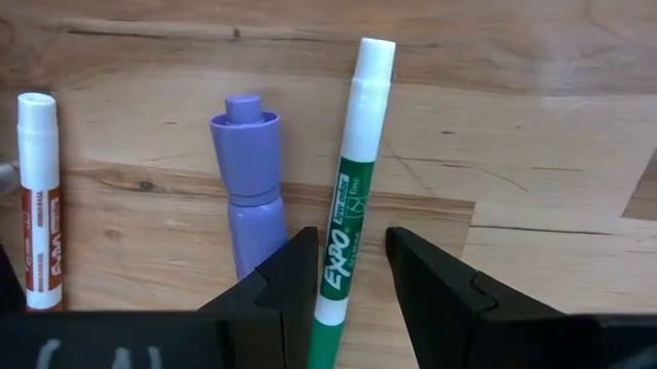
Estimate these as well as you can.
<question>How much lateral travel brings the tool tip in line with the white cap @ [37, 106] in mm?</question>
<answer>99 millimeters to the left</answer>
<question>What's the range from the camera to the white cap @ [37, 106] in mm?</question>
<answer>99 millimeters</answer>
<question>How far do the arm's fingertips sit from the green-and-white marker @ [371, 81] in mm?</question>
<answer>54 millimeters</answer>
